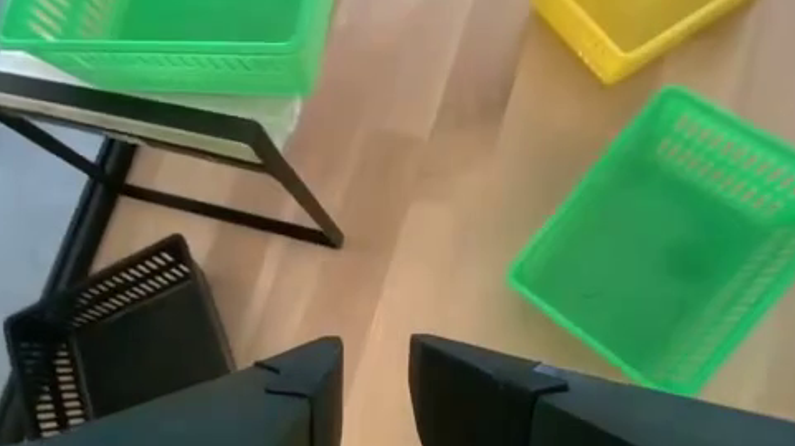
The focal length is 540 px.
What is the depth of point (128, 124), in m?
0.26
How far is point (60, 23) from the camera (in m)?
0.29
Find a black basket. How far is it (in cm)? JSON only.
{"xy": [116, 342], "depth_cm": 44.3}
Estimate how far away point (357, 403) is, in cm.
37.6
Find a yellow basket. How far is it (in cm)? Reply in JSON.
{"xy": [623, 14], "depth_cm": 39.4}
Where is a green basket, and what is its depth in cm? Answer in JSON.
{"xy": [686, 233], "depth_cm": 35.7}
